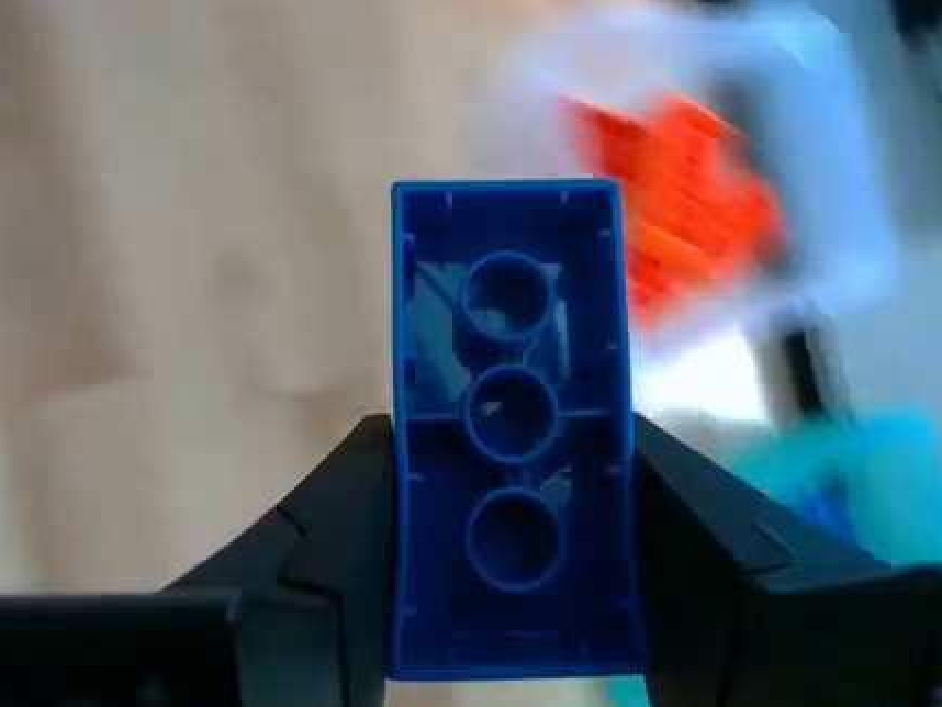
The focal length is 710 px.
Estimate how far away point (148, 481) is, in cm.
21.7
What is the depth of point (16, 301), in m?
0.204
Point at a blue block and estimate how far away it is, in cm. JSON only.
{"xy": [517, 609], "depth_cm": 8.7}
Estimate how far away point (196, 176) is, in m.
0.236
